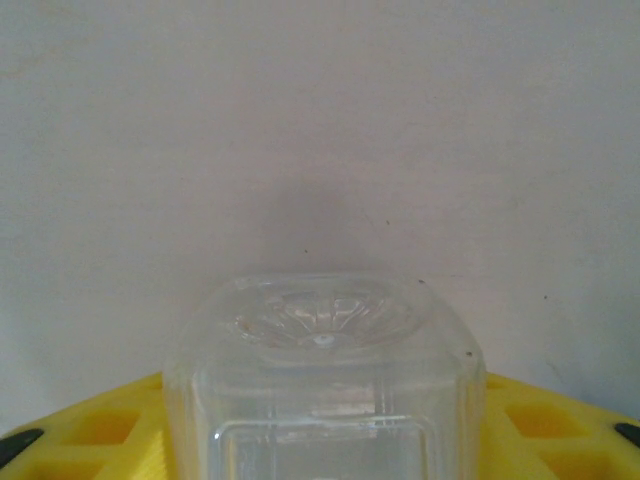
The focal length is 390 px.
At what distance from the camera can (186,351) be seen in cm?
11.4

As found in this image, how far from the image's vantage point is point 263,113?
0.115m

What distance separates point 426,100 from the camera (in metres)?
0.117

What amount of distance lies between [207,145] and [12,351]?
0.084m

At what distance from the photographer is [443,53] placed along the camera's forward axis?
0.117m

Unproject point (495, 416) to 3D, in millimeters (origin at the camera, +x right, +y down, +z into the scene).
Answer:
(30, 30, 67)

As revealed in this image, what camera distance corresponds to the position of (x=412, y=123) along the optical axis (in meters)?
0.117

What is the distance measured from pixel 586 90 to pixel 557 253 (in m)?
0.051

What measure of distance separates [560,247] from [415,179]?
51mm

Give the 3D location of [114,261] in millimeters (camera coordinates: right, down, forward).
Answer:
(-61, 7, 115)

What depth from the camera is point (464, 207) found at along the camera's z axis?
12.0cm

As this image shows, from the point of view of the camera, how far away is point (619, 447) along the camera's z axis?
57mm

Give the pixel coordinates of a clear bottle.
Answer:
[324, 349]

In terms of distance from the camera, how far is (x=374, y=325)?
11.6 cm

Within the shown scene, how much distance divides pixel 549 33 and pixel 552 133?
3.0cm
